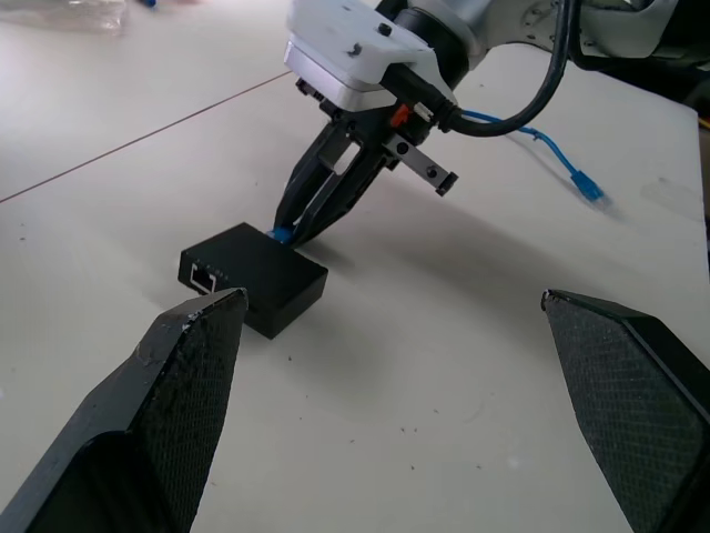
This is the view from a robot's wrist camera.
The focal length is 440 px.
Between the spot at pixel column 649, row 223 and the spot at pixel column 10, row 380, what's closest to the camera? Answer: spot at pixel column 10, row 380
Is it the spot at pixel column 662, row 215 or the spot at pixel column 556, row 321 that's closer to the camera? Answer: spot at pixel column 556, row 321
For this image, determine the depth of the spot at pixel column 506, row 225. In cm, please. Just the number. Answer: 31.6
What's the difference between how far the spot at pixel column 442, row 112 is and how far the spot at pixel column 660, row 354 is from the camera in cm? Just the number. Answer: 12.3
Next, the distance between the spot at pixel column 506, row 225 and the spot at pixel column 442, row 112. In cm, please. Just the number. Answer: 15.1
